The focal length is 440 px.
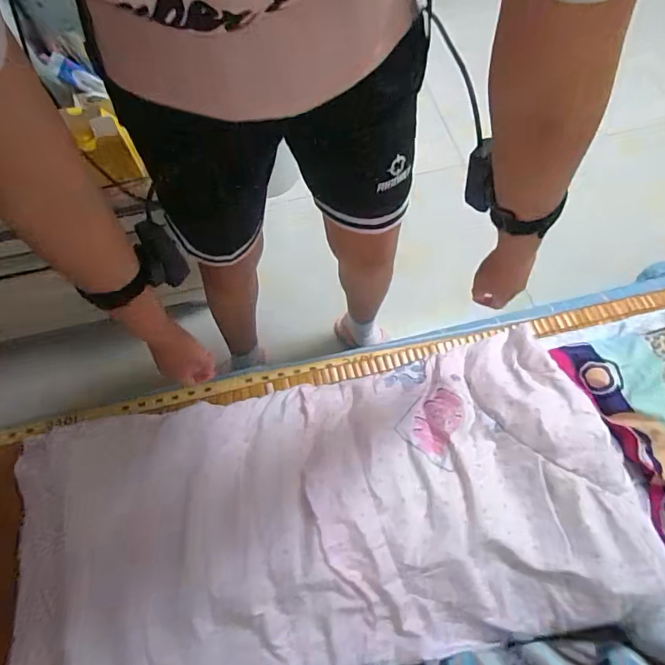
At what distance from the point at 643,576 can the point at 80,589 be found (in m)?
0.81

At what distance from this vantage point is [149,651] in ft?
2.08

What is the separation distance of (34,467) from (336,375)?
0.56 m

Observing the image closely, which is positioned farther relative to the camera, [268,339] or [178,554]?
[268,339]

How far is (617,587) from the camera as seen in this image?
2.032ft

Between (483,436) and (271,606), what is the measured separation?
0.42m

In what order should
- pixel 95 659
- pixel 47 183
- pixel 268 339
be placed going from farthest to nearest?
pixel 268 339
pixel 95 659
pixel 47 183

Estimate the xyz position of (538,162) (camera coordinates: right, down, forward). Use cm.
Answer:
(16.7, -13.8, 36.2)

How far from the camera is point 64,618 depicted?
2.119 feet

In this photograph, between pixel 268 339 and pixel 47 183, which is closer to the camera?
pixel 47 183

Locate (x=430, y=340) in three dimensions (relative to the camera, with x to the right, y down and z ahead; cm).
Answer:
(20.7, 1.9, 94.2)

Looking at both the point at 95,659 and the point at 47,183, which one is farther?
the point at 95,659

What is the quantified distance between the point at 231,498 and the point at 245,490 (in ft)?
0.08

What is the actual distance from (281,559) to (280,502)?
0.263 ft

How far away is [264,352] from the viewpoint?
3.629 ft

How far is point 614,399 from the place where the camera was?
770 mm

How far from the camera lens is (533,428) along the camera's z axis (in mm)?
687

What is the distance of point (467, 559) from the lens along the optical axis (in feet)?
2.17

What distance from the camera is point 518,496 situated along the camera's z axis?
0.69 meters

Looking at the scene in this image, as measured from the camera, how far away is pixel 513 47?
298mm

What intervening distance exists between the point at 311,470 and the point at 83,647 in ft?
1.36

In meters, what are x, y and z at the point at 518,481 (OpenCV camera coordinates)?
(0.288, 0.232, 0.694)

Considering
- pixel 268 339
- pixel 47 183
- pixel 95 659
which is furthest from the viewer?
pixel 268 339
